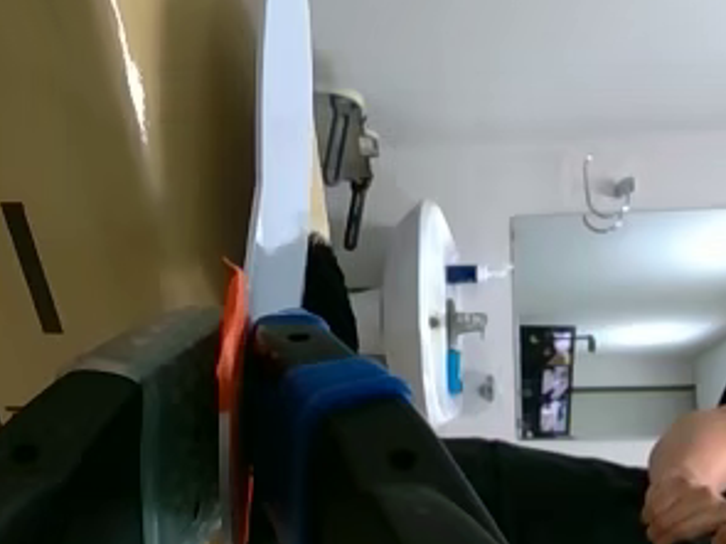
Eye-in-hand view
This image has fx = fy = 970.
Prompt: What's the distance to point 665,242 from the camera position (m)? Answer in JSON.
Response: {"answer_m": 2.64}

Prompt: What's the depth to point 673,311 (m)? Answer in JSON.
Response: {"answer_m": 2.94}

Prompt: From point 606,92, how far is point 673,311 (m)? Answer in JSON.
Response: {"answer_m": 0.91}

